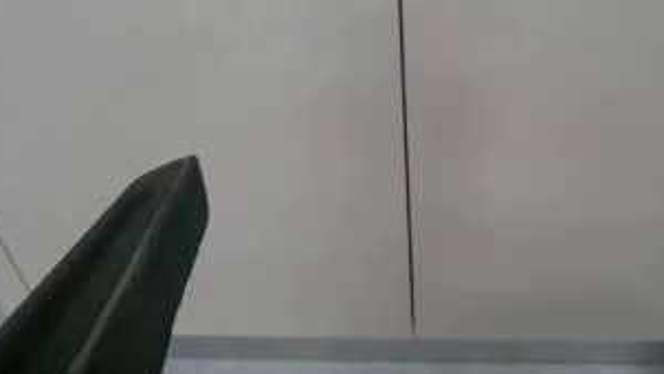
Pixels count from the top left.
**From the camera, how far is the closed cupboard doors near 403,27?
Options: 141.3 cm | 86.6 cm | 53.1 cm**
53.1 cm

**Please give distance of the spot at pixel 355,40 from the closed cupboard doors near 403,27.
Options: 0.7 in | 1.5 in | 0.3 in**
1.5 in

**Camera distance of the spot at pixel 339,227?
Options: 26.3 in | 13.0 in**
26.3 in

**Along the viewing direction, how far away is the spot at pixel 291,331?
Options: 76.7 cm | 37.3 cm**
76.7 cm

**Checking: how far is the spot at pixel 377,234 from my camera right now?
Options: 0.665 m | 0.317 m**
0.665 m

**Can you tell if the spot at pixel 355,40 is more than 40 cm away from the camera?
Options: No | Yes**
Yes

